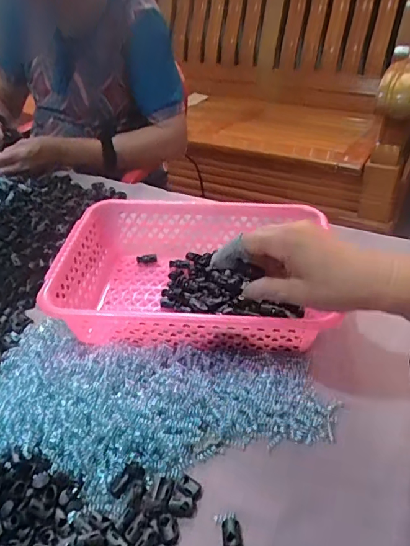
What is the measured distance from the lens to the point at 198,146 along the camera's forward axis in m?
1.534

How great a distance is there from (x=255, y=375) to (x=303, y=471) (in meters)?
0.100

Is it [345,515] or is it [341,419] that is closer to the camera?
[345,515]

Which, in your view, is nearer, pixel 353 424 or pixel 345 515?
pixel 345 515

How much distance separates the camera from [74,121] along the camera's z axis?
995 mm

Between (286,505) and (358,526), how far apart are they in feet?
0.185

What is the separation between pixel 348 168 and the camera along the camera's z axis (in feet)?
4.371

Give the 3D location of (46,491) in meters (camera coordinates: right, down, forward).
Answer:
(-0.128, 0.177, 0.355)

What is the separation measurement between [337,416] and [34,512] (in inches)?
10.68

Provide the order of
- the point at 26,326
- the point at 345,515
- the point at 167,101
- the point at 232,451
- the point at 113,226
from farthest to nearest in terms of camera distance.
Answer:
the point at 167,101
the point at 113,226
the point at 26,326
the point at 232,451
the point at 345,515

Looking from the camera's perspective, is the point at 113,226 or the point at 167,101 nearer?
the point at 113,226

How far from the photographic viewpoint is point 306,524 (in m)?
0.352

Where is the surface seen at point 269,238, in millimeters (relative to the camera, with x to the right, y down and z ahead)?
(55, -29, 372)

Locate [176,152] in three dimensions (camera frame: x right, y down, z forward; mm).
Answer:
(-67, -284, 1034)

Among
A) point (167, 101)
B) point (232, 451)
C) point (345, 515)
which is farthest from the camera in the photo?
point (167, 101)

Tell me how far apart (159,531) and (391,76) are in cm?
103.6

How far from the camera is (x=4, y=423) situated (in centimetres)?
39.7

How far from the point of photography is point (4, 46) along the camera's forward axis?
1225 millimetres

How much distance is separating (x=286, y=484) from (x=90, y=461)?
0.167 m

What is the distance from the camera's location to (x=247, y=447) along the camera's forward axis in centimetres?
39.3

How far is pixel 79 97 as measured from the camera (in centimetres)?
95.4

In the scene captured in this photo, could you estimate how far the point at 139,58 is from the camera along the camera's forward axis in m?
0.952

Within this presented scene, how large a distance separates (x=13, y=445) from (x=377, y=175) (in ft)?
3.891
